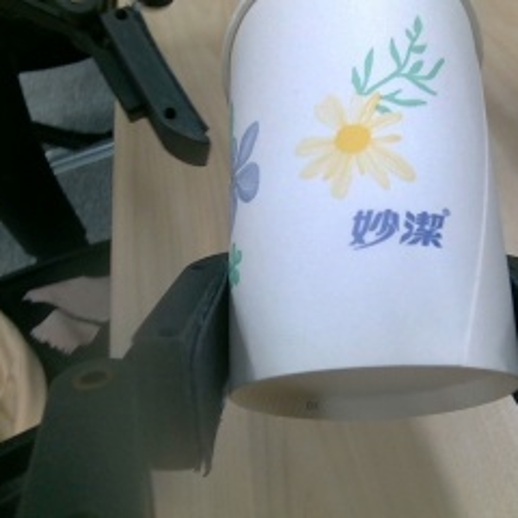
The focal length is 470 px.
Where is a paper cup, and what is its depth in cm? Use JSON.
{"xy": [374, 326], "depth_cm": 6.0}
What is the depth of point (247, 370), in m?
0.067
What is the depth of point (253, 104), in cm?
7.8
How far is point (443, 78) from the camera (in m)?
0.073
